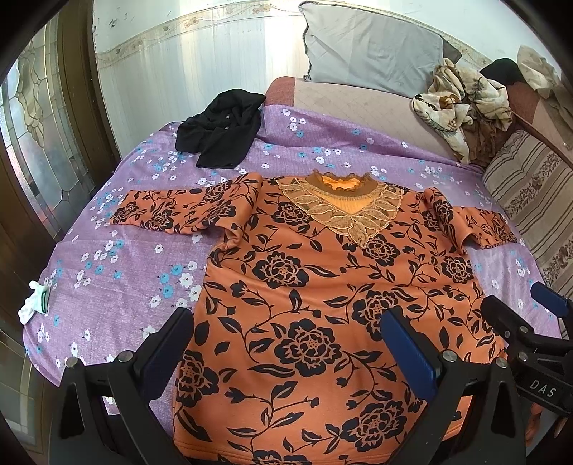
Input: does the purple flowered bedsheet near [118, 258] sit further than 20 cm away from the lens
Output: Yes.
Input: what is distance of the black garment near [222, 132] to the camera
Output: As far as I can tell, the black garment near [222, 132] is 54.9 cm from the camera.
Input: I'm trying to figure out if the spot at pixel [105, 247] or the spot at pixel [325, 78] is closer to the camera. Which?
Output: In the depth comparison of the spot at pixel [105, 247] and the spot at pixel [325, 78], the closer one is the spot at pixel [105, 247].
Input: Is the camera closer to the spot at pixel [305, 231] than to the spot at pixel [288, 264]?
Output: No.
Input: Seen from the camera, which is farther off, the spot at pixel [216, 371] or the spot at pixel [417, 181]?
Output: Between the spot at pixel [216, 371] and the spot at pixel [417, 181], the more distant from the lens is the spot at pixel [417, 181].
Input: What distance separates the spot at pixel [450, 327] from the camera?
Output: The photo places the spot at pixel [450, 327] at a depth of 24.4 cm.
